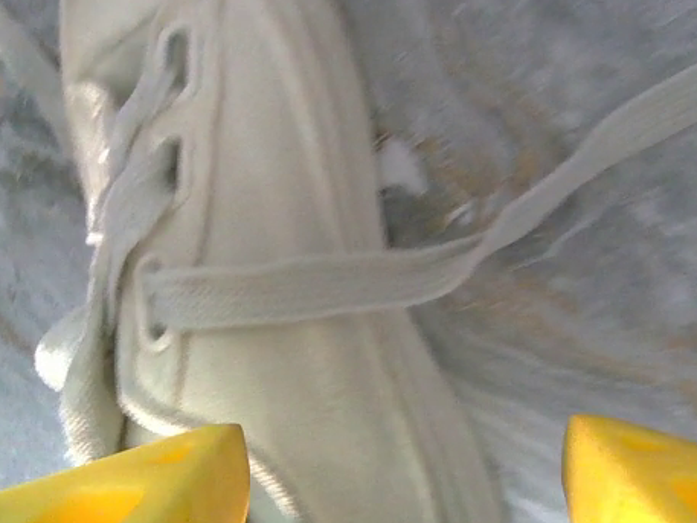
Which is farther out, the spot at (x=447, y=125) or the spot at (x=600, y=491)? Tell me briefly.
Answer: the spot at (x=447, y=125)
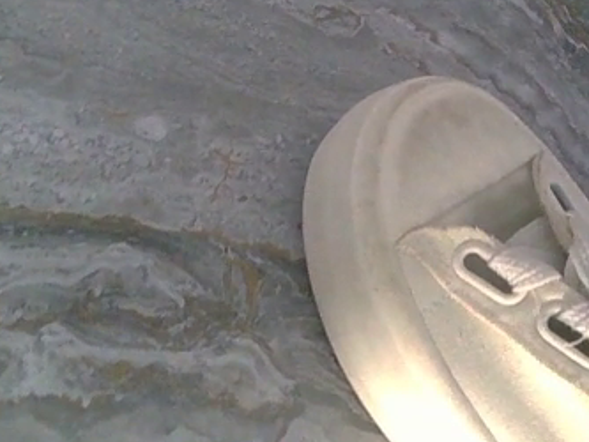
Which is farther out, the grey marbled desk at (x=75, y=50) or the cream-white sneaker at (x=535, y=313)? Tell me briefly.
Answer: the grey marbled desk
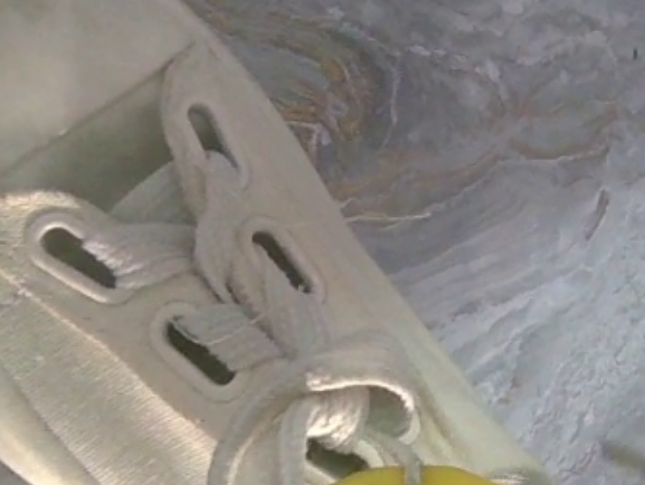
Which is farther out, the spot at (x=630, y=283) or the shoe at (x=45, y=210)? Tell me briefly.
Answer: the spot at (x=630, y=283)
